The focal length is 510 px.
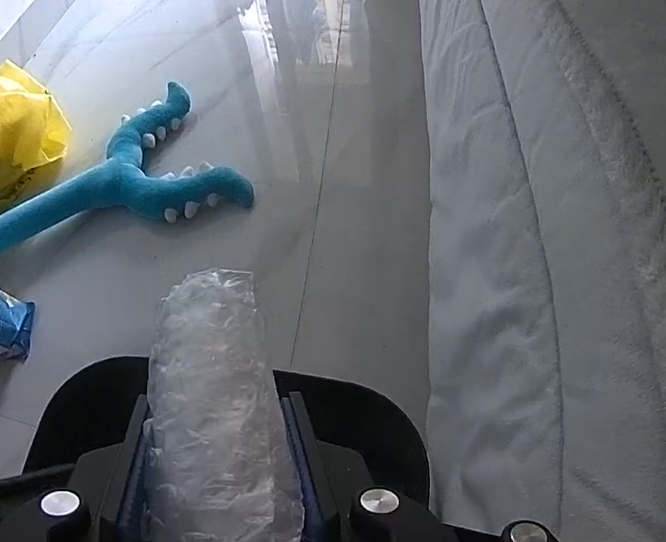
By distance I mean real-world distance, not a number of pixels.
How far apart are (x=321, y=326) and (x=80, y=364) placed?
11.96 inches

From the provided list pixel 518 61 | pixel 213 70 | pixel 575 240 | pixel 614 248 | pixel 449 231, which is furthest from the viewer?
pixel 213 70

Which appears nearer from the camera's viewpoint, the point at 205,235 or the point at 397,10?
the point at 205,235

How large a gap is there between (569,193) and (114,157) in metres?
0.662

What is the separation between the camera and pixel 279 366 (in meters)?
0.564

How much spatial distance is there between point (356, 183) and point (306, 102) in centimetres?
18.8

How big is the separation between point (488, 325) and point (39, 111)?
74.2 centimetres

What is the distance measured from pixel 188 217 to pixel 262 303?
17.4 cm

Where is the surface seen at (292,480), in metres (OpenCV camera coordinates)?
(-0.006, 0.039, 0.088)

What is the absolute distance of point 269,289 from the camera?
2.019ft

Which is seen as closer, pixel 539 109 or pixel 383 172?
pixel 539 109

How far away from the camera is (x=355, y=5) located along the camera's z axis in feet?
3.091

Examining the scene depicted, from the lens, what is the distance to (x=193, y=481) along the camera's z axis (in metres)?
0.083

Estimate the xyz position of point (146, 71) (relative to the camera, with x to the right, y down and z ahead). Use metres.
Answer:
(-0.340, -0.384, 0.857)

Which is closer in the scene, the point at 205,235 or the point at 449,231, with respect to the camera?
the point at 449,231

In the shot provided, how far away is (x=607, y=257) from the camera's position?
0.496ft

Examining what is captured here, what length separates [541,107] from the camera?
0.209 metres

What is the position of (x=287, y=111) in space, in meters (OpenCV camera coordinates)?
(-0.065, -0.255, 0.776)

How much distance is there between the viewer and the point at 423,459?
239mm

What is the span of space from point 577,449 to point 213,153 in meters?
0.688

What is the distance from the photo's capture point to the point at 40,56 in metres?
0.931

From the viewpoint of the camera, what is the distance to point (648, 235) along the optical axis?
135 mm

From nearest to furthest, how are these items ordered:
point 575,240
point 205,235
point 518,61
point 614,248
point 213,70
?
point 614,248, point 575,240, point 518,61, point 205,235, point 213,70
